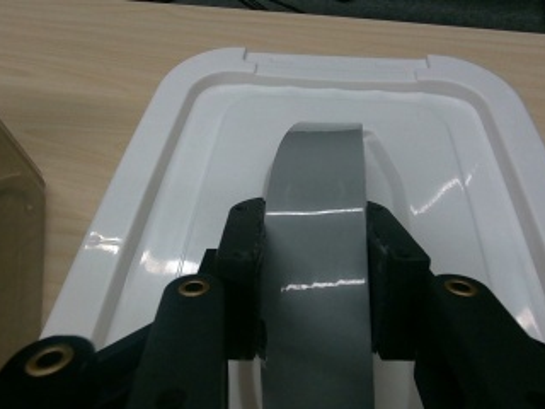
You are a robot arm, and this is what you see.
sensor-to-point (389, 304) distance = 7.0 cm
sensor-to-point (411, 34) distance = 29.1 cm
direct distance point (152, 50)–point (188, 24) = 4.3 cm
point (188, 24) distance from lens = 32.3 cm
Euclidean distance point (389, 304) to point (28, 29) = 40.5 cm
point (11, 328) vs point (152, 50) nearer = Point (11, 328)
nearer of point (413, 36) and point (28, 29) = Point (413, 36)
